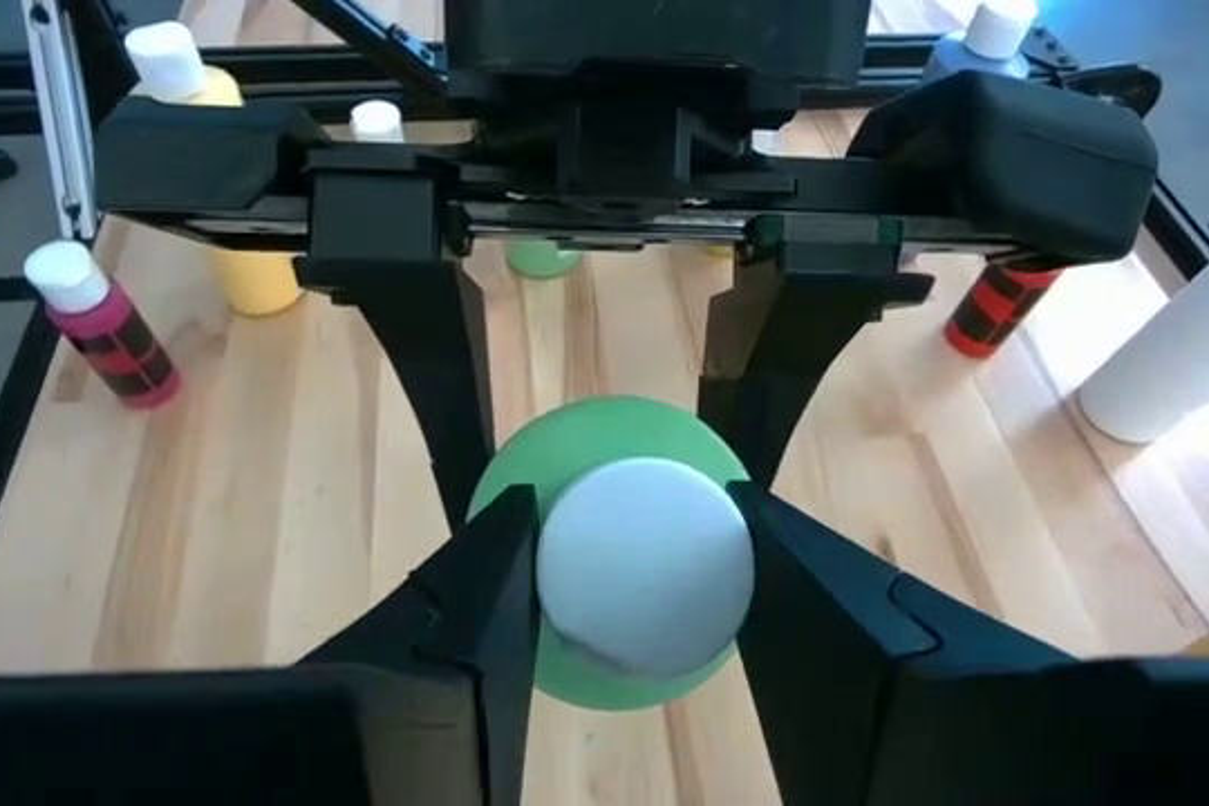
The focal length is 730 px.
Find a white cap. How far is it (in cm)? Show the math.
Location: (162, 45)
Opposite edges: (137, 72), (198, 50)
Span in pixels = sqrt((198 - 137)^2 + (72 - 50)^2) = 65 px
Actual span ≈ 2.8 cm
Distance = focal length * actual span / span in pixels = 730 * 2.8 / 65 = 31.4 cm
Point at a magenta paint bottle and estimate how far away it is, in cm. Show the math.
Location: (92, 312)
Opposite edges: (40, 249), (166, 397)
Span in pixels = sqrt((166 - 40)^2 + (397 - 249)^2) = 194 px
Actual span ≈ 9.9 cm
Distance = focal length * actual span / span in pixels = 730 * 9.9 / 194 = 37.3 cm
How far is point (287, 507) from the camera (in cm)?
36.9
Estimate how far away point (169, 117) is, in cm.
12.0
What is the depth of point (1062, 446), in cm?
41.0
